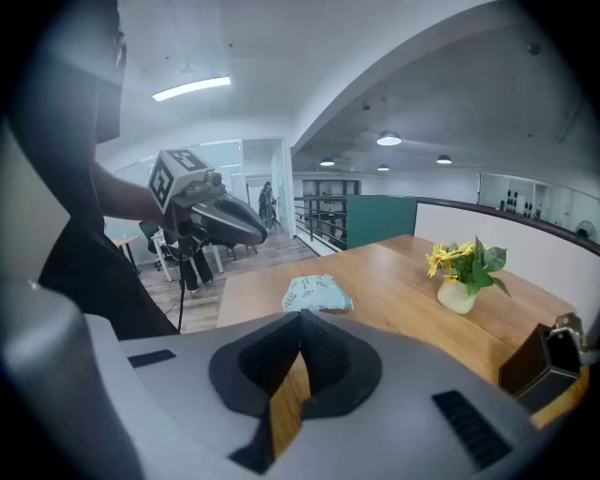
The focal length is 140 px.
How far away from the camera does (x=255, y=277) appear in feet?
1.605

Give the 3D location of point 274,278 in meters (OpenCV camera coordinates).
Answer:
(-0.091, 0.130, 0.473)

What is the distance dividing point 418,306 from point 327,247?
223.4 centimetres

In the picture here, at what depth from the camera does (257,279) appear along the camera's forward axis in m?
0.471

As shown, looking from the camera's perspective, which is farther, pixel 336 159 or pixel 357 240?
pixel 336 159

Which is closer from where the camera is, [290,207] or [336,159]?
[290,207]

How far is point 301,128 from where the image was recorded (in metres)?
2.223

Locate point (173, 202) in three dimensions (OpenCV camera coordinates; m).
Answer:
(-0.167, -0.050, 0.147)

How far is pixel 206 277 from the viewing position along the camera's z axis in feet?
5.607

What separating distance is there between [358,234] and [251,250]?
2.278 meters

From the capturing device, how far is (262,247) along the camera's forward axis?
303.3cm

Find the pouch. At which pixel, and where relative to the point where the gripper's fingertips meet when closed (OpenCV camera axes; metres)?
[316, 293], offset (0.038, 0.051, 0.162)

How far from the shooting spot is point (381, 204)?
38.69 inches

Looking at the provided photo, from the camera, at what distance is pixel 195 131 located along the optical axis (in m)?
2.044

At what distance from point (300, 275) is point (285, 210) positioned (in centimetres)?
314.8

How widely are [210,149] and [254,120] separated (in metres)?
1.088

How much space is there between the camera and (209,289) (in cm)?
165.1

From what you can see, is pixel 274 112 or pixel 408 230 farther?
pixel 274 112
